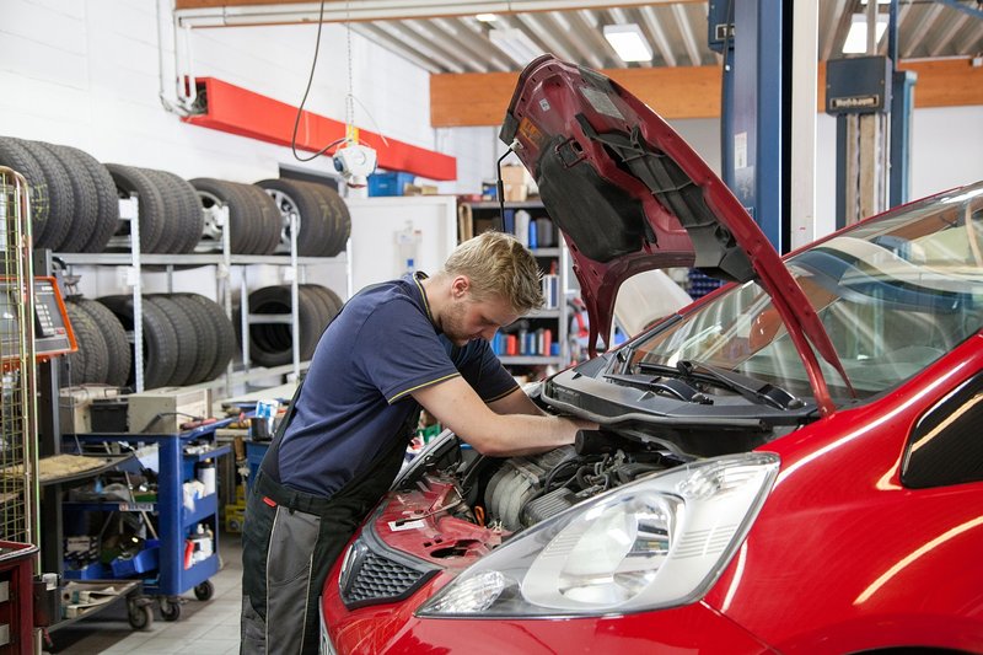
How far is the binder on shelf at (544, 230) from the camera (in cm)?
813.3
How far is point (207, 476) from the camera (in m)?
4.484
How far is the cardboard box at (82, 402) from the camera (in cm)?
421.1
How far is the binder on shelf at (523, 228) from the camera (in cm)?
798.0
